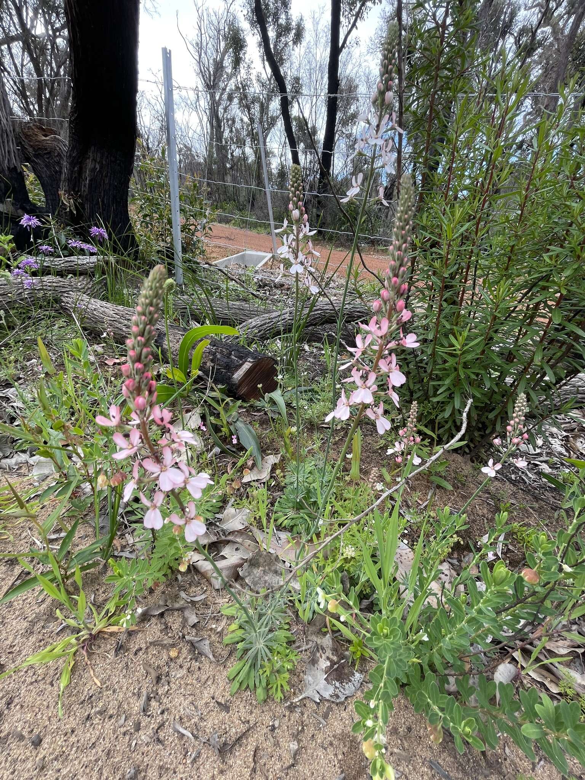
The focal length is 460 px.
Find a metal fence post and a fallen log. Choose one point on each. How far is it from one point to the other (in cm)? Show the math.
Metal fence post: pixel (171, 156), depth: about 237.0 cm
Fallen log: pixel (215, 355), depth: about 149.3 cm
Offset in the image plane: about 114.9 cm
Depth offset = 237.0 - 149.3 = 87.7 cm
Total distance = sqrt(offset in the image plane^2 + depth offset^2) = sqrt(114.9^2 + 87.7^2) = 144.5 cm
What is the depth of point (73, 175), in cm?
257.5
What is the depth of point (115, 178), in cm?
260.3
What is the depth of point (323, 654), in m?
0.99
